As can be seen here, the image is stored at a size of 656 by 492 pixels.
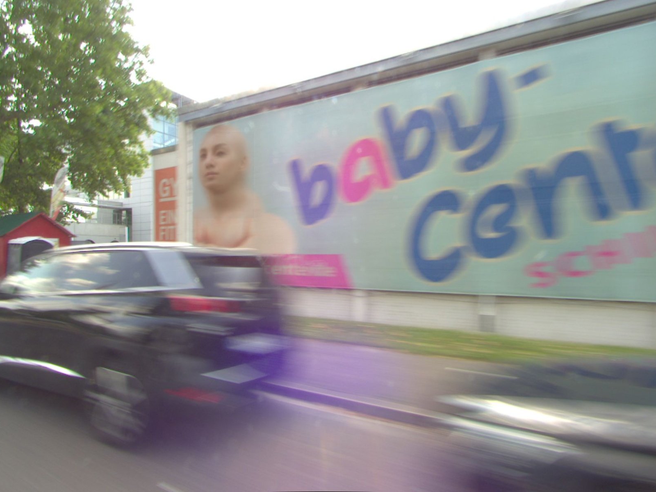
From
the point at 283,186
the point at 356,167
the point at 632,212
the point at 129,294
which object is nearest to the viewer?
the point at 129,294

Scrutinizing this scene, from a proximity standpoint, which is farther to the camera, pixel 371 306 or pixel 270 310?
pixel 371 306

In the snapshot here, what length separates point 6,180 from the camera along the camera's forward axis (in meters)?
21.1

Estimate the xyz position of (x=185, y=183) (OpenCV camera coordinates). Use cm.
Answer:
(-575, -243, 1619)

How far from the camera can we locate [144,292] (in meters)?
3.36

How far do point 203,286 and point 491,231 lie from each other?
907 cm

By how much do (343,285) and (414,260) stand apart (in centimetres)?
243

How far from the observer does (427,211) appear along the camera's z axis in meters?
11.4

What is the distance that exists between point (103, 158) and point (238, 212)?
1141cm

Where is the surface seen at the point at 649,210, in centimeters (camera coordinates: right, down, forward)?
(703, -74, 896)

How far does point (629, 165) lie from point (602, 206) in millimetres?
977

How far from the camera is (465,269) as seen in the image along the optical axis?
1085 centimetres

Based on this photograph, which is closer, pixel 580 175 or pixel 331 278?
pixel 580 175

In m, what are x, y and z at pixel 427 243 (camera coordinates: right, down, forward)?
(2.80, -0.07, 11.37)

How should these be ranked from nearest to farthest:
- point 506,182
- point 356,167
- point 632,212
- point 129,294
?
point 129,294 < point 632,212 < point 506,182 < point 356,167

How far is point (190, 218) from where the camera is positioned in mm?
16210

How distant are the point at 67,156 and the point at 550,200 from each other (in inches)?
1108

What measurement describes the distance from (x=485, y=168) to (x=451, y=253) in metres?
2.31

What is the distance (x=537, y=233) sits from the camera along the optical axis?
32.9ft

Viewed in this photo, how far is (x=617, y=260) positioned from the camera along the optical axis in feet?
30.3

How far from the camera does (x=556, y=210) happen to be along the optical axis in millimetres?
9832

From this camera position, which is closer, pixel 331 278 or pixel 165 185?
pixel 331 278

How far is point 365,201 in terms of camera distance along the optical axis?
12.4m
